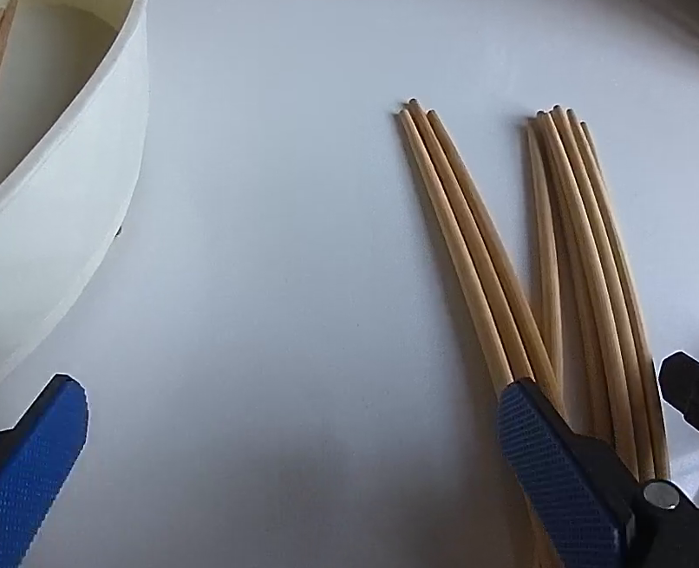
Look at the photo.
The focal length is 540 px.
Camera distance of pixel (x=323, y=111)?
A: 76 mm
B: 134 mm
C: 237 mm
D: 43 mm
C

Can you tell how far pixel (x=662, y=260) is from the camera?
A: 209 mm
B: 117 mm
A

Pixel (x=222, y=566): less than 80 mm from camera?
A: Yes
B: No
B

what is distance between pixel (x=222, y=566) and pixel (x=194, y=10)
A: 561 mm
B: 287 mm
B

